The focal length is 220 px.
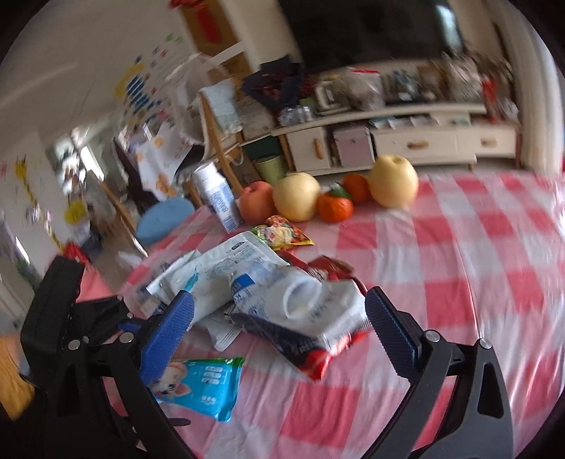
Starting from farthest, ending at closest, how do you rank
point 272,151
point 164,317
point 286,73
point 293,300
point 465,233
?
point 272,151 → point 286,73 → point 465,233 → point 293,300 → point 164,317

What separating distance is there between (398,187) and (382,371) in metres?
0.239

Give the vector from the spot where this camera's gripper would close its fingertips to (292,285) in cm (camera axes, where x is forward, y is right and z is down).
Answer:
(2.0, 0.8, 0.2)

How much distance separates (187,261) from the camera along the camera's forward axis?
29.3cm

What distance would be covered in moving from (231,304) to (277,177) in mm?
1463

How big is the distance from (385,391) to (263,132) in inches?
63.15

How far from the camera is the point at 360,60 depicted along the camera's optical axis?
1024mm

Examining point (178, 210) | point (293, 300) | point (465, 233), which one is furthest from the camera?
point (178, 210)

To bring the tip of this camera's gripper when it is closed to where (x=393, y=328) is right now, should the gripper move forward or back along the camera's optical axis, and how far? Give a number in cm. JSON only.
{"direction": "back", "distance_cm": 5.3}

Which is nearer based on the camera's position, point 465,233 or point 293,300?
point 293,300

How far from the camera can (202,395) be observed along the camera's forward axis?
0.143 m

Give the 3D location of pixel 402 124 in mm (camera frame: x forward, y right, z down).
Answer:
(1030, 737, -635)

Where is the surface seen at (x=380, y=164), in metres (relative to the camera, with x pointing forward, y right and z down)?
(0.285, 0.150, -0.099)

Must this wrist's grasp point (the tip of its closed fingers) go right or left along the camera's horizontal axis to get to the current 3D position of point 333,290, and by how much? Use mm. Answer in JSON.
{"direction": "right", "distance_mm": 39}

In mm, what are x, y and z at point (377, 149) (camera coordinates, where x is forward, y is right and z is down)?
(1145, 591, -488)

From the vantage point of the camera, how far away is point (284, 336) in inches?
5.49

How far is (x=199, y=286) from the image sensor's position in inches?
9.21

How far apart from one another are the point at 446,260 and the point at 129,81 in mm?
3031

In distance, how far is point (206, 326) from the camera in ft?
0.689

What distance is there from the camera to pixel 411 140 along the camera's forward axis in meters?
1.029

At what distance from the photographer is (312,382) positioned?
15.5cm

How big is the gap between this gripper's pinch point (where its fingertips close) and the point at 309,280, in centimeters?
3.4

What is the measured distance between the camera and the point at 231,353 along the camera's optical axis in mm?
204

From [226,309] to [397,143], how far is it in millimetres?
1299

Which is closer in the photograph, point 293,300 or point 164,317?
point 164,317

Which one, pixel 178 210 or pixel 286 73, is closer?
pixel 178 210

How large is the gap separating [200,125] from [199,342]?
1354 mm
